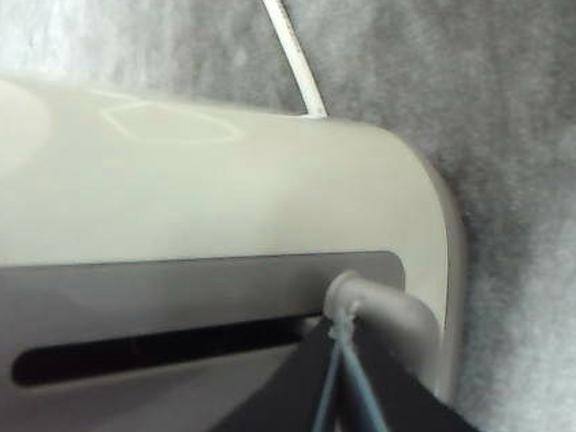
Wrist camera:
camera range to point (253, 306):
13.8 centimeters
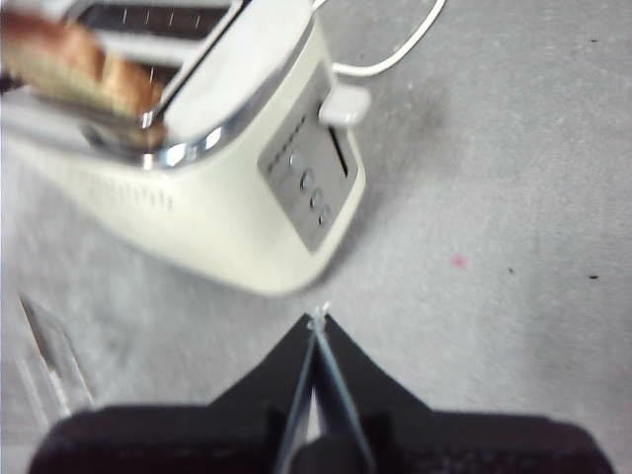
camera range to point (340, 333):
11.3 centimeters
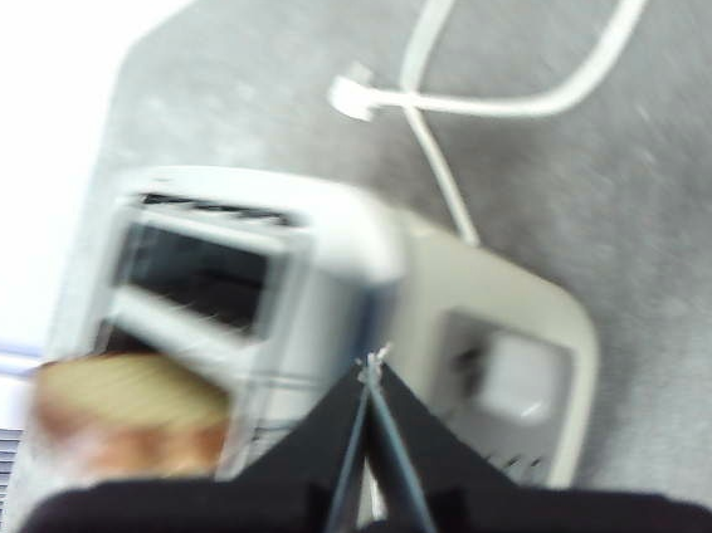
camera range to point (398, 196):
44.5 centimeters
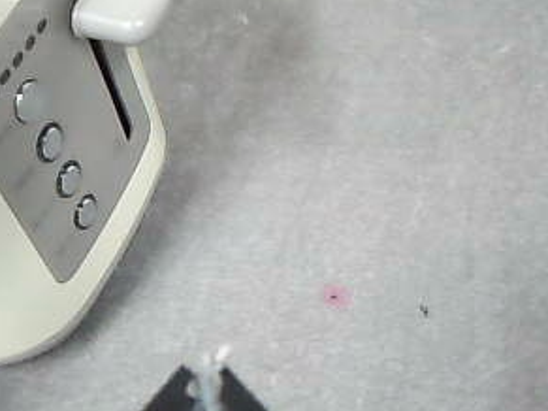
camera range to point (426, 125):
40.6 centimeters
